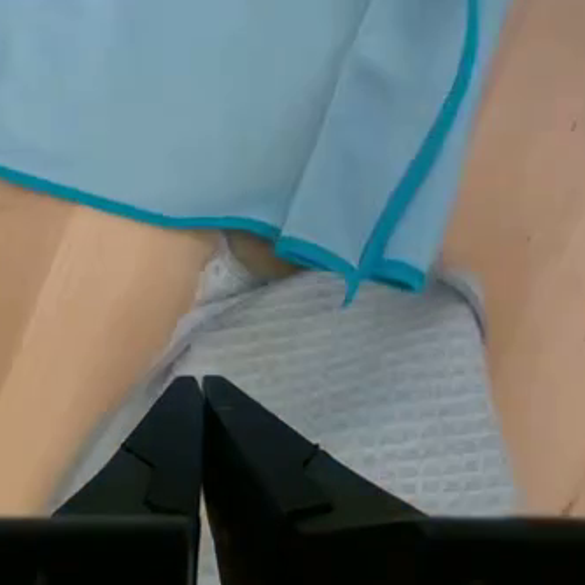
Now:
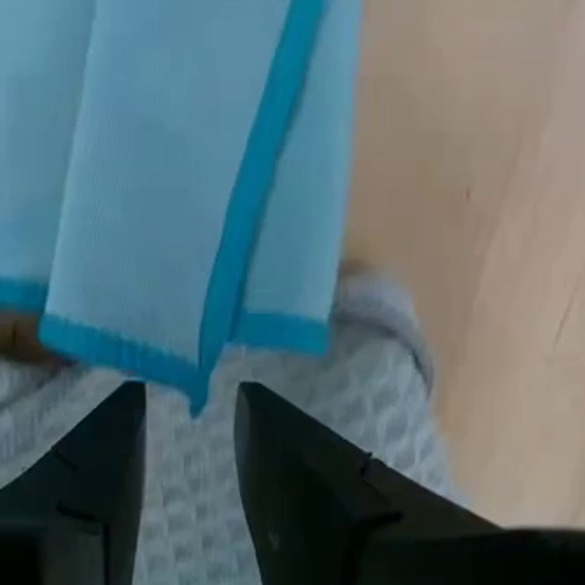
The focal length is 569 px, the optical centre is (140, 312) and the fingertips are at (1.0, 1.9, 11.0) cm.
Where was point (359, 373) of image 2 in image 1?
[441, 319]
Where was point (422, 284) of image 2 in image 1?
[489, 290]
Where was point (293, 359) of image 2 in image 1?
[401, 296]
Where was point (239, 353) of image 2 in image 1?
[371, 286]
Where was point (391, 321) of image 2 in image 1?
[466, 293]
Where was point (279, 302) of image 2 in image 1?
[403, 256]
